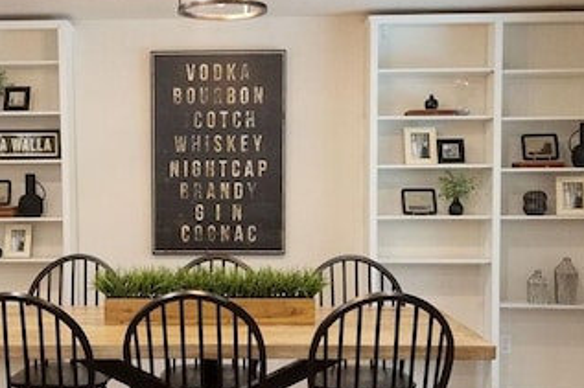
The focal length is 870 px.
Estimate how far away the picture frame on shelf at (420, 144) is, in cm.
528.9
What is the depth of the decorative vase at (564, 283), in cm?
524.6
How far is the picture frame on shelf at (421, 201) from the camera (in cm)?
536.3
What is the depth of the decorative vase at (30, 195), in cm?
534.4
